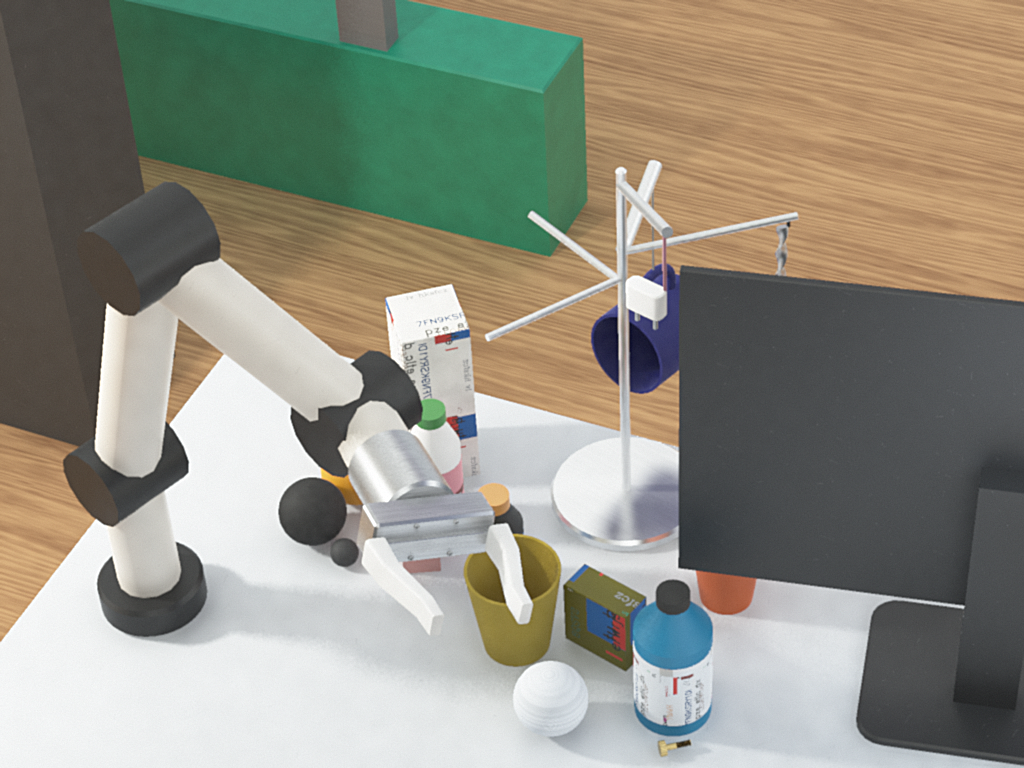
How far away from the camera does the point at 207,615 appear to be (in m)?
2.28

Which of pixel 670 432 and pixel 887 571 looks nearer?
pixel 887 571

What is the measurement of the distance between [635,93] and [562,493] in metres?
2.22

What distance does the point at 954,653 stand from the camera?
2.19m

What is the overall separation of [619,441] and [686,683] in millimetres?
373

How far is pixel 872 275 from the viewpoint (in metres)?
4.06

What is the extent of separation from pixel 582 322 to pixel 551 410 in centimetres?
21.8

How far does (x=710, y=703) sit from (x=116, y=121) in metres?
1.79

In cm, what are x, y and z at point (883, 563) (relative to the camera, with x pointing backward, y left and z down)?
(-208.6, -32.3, 15.6)

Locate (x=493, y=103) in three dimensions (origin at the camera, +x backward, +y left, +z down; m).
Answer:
(-3.952, 0.030, -0.461)

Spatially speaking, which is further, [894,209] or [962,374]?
[894,209]

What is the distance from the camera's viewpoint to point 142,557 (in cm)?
221.3

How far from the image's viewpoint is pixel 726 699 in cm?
217.3

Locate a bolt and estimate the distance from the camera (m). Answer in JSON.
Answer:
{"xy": [671, 746], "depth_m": 2.125}

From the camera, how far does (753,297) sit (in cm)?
191.5

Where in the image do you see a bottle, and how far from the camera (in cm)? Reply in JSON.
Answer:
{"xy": [673, 662], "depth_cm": 207.7}

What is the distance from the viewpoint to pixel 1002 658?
209.5 cm

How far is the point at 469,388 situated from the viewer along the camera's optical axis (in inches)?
91.32

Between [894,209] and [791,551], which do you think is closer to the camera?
[791,551]
